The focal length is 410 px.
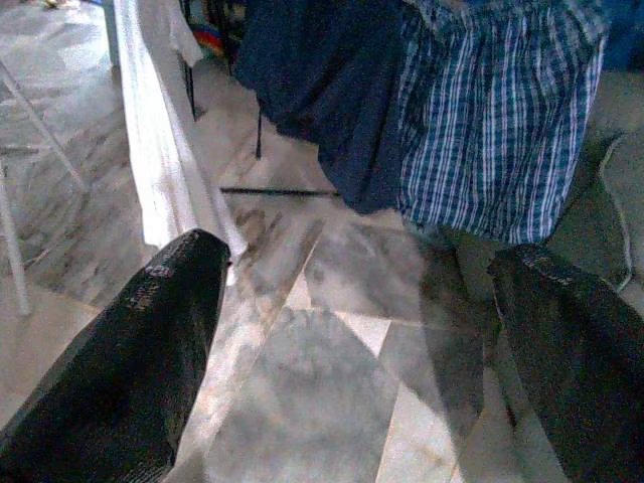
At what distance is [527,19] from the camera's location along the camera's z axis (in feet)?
1.56

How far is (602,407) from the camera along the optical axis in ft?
0.21

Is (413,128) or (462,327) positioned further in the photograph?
(462,327)

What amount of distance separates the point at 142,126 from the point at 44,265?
0.67 metres

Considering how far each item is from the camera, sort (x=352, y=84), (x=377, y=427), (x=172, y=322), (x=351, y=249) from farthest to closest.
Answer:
(x=351, y=249) > (x=377, y=427) > (x=352, y=84) > (x=172, y=322)

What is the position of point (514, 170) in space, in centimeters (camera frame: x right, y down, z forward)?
(26.4, -8.9, 55.1)

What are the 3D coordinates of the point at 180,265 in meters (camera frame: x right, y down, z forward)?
(-0.027, 0.006, 0.077)

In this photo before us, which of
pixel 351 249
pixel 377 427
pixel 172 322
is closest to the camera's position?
pixel 172 322

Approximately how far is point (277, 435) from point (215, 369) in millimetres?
191

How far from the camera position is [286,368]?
2.874ft

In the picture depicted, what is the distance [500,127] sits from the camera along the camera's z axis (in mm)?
539

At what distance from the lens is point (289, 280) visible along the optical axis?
104.1 centimetres

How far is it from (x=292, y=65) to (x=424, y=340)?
68.6 cm

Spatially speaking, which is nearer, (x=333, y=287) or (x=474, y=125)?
(x=474, y=125)

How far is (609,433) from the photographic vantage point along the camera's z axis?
2.50 inches

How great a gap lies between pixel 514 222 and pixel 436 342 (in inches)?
18.52

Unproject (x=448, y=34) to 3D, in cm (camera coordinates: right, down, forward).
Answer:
(17.0, -27.0, 54.0)

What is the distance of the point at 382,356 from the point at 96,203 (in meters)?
0.91

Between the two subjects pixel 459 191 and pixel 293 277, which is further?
pixel 293 277

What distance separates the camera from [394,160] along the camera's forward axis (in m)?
0.55

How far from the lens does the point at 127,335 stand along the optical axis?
0.06m

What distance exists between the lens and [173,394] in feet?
0.23

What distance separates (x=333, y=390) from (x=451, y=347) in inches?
11.92
